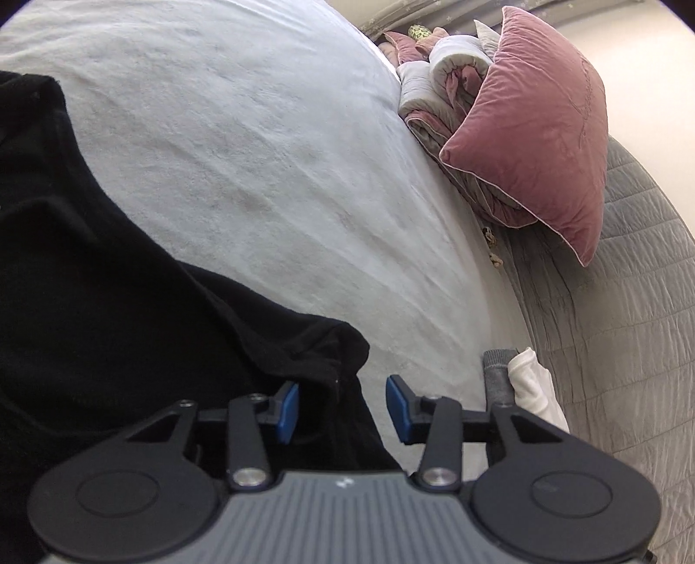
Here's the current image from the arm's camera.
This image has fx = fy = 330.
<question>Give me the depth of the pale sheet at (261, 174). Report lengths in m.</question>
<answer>0.206 m</answer>
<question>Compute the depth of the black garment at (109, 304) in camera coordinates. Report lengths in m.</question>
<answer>0.104 m</answer>
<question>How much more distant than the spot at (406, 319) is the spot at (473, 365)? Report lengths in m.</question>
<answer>0.096 m</answer>
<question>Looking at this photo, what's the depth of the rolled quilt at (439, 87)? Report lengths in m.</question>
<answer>0.614 m</answer>
